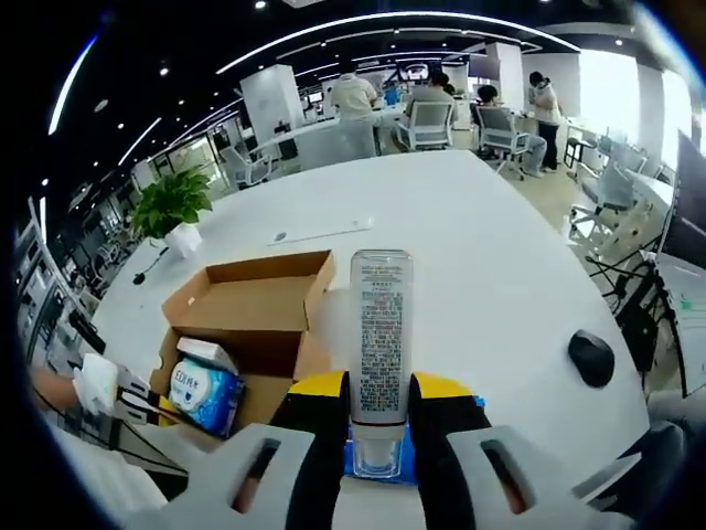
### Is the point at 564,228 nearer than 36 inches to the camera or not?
nope

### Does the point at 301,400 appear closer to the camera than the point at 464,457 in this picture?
nope

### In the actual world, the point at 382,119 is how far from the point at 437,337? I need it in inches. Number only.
113.8

